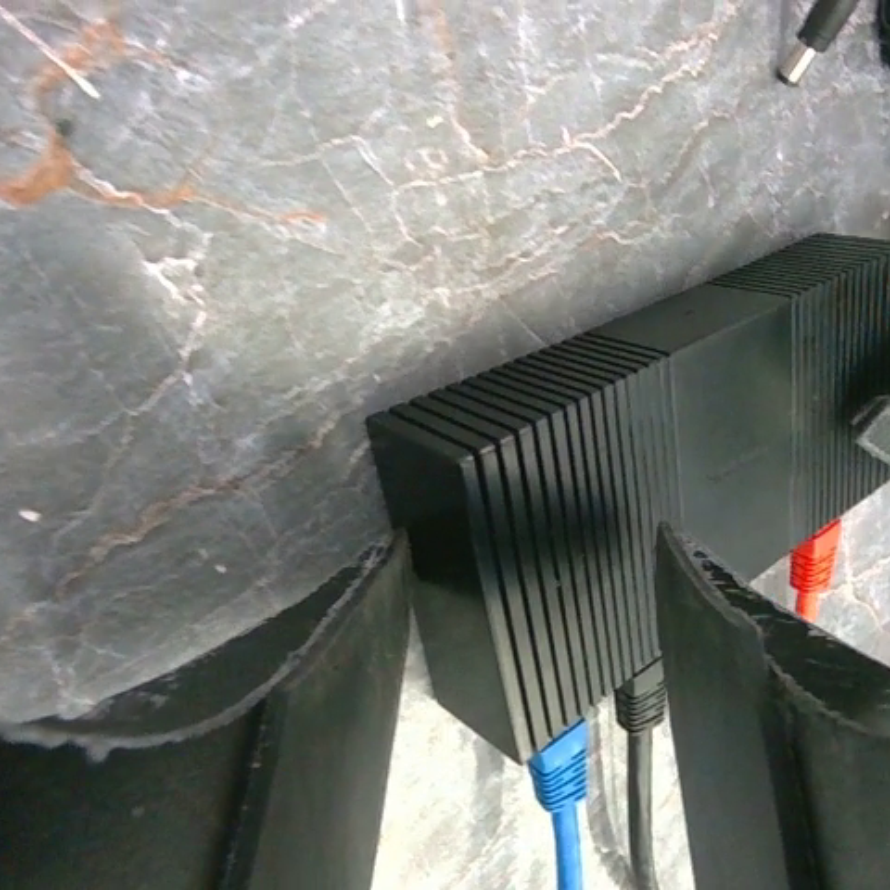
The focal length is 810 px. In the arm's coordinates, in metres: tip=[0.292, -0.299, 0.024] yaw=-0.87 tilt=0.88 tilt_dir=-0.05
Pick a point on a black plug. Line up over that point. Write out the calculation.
Black plug: at (640, 701)
Where the gripper would land: (532, 547)
Offset right in the image ~ 0.042 m
Offset up in the image ~ -0.057 m
Image right, in the arm's axes = (cos(yaw), sin(yaw)) = (cos(-0.87), sin(-0.87)) = (0.645, -0.764)
Image up, in the arm's axes = (-sin(yaw), cos(yaw)) = (0.764, 0.645)
Move = offset right * image right + offset up * image up = 0.042 * (0.645, -0.764) + (-0.057) * (0.764, 0.645) = (-0.016, -0.069) m
New position = tip + move = (0.292, -0.299) + (-0.016, -0.069) = (0.276, -0.368) m
Length of the move = sqrt((-0.016)**2 + (-0.069)**2) = 0.071 m
Already lined up (within 0.02 m)? 0.071 >= 0.02, so no
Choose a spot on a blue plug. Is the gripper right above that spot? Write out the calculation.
Blue plug: at (559, 781)
Where the gripper would land: (532, 547)
Offset right in the image ~ 0.012 m
Offset up in the image ~ -0.063 m
Image right, in the arm's axes = (cos(yaw), sin(yaw)) = (cos(-0.87), sin(-0.87)) = (0.645, -0.764)
Image up, in the arm's axes = (-sin(yaw), cos(yaw)) = (0.764, 0.645)
Move = offset right * image right + offset up * image up = 0.012 * (0.645, -0.764) + (-0.063) * (0.764, 0.645) = (-0.040, -0.050) m
New position = tip + move = (0.292, -0.299) + (-0.040, -0.050) = (0.252, -0.349) m
Length of the move = sqrt((-0.040)**2 + (-0.050)**2) = 0.064 m
Lined up (within 0.02 m)? 0.064 >= 0.02, so no
